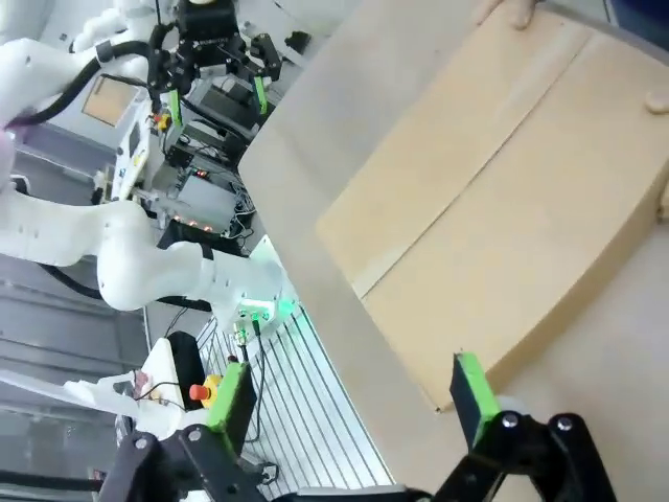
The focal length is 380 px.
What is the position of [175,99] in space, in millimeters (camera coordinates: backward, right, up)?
(-346, -167, 167)

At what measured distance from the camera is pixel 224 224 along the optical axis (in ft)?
7.887

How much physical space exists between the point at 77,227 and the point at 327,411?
0.547 metres

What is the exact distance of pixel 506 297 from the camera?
0.259m

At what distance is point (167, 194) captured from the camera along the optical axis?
7.104 feet

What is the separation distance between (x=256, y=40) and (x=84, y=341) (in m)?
3.892

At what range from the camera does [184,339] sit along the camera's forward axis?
4.361ft

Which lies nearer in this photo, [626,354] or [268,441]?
[626,354]

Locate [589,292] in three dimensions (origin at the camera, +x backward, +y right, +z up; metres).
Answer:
(-0.268, 0.213, -0.026)

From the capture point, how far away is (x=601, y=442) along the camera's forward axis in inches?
9.87

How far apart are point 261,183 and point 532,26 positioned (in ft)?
1.850

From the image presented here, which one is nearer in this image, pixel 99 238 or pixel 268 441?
pixel 99 238

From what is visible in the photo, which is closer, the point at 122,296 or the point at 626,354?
the point at 626,354

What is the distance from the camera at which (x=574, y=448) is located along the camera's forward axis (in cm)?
7.8

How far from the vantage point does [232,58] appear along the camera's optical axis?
15.07 inches

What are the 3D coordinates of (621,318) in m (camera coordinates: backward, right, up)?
(-0.269, 0.257, -0.052)

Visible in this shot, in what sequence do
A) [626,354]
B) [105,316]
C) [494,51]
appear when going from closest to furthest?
[626,354], [494,51], [105,316]

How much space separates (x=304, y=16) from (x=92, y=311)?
11.428 ft

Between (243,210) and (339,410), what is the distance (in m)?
1.911

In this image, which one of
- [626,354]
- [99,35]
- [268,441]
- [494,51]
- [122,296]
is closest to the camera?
[626,354]

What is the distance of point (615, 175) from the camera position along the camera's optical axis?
0.215m

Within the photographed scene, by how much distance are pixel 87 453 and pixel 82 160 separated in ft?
12.704

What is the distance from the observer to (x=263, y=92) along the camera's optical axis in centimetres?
38.0
